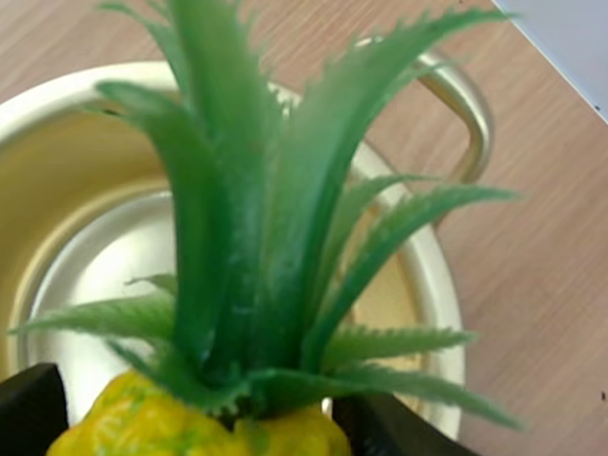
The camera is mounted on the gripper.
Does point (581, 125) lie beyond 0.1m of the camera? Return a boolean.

True

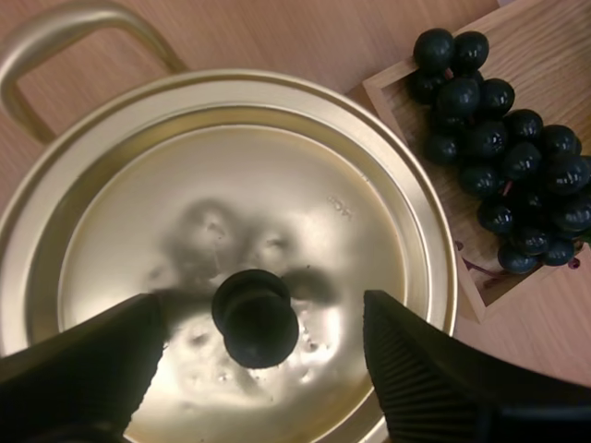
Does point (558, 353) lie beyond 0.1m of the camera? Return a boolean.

True

